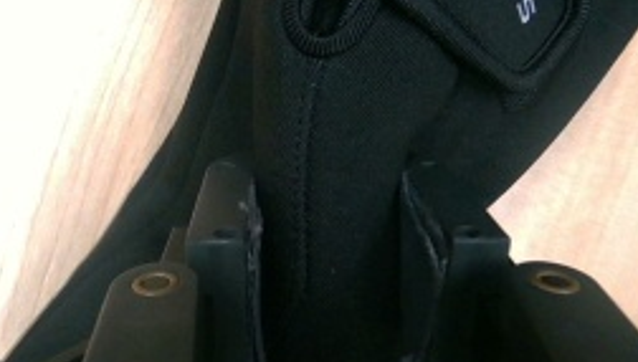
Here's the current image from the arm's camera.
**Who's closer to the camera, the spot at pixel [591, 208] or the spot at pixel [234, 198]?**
The spot at pixel [234, 198], I think.

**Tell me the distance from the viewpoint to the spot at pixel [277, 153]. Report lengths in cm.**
Its depth is about 7.9 centimetres.

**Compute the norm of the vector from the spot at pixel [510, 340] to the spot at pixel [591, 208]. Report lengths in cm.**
Around 9.4 centimetres, point to point.

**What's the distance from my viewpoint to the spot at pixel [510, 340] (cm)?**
Estimated at 7.0 centimetres.

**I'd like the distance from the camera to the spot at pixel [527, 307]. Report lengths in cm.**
Somewhere near 6.7 centimetres.

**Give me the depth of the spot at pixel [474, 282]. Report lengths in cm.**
Close to 7.5 centimetres.

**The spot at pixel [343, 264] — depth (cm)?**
I'd estimate 8.5 centimetres.

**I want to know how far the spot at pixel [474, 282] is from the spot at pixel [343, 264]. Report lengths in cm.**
roughly 2.0 centimetres

